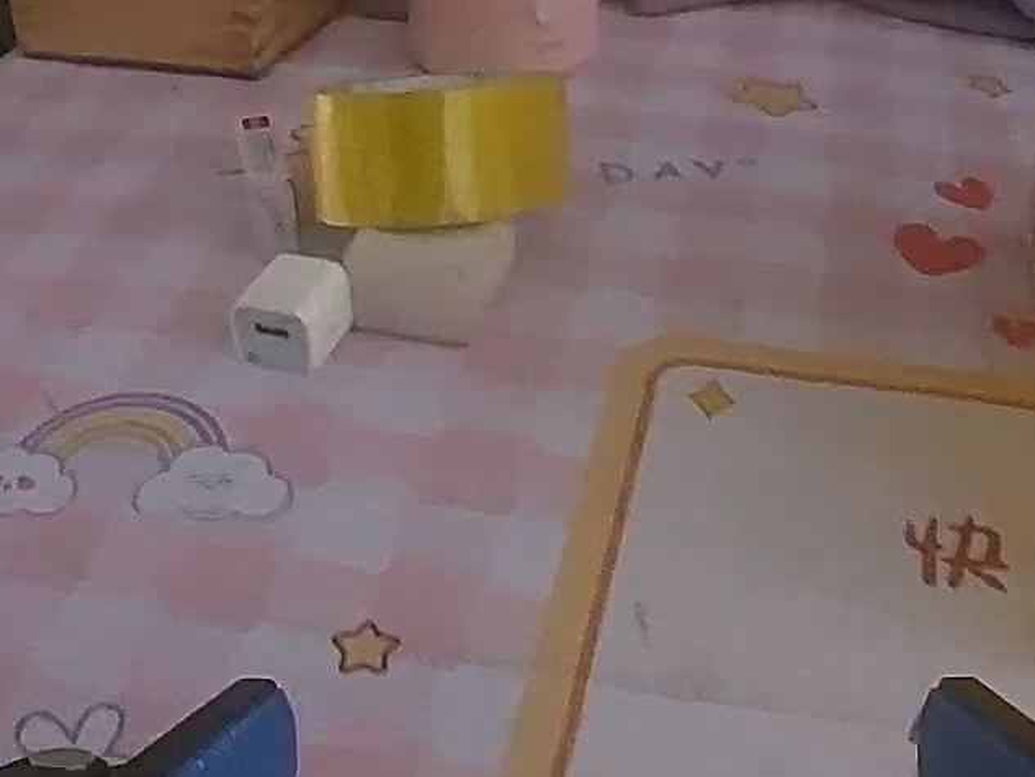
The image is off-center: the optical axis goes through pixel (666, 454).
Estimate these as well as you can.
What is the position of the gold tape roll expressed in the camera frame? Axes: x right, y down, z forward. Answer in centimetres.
(-4.9, -7.8, 36.5)

